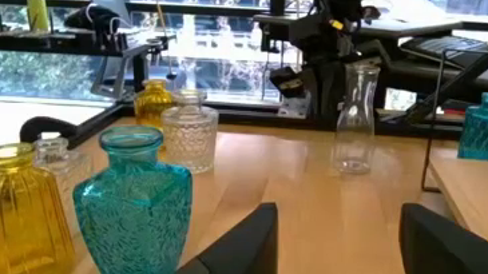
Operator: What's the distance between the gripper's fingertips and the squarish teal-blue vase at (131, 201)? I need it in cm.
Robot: Looks like 24.3 cm.
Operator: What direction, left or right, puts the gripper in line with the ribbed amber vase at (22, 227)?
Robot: Pretty sure it's left.
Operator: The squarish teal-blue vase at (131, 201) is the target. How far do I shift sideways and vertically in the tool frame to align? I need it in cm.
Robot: Shift 13.1 cm to the left and 9.0 cm down.
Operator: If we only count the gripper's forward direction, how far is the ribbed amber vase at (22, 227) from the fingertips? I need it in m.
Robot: 0.190 m more.
